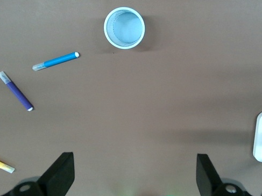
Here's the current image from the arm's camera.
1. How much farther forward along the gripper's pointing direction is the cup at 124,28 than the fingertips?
~406 mm
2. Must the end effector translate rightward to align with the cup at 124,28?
no
